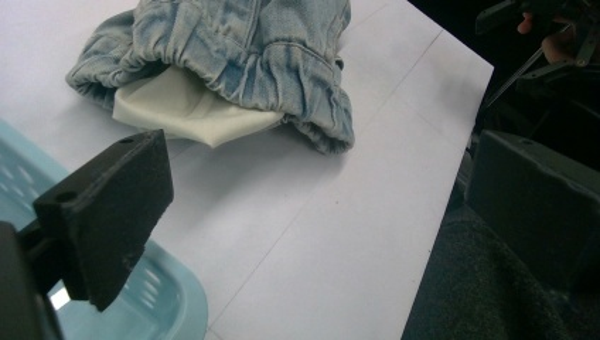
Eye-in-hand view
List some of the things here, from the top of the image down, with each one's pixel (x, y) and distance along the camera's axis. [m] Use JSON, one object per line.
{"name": "blue denim garment", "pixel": [279, 55], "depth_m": 0.192}
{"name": "light blue plastic basket", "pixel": [160, 299], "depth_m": 0.129}

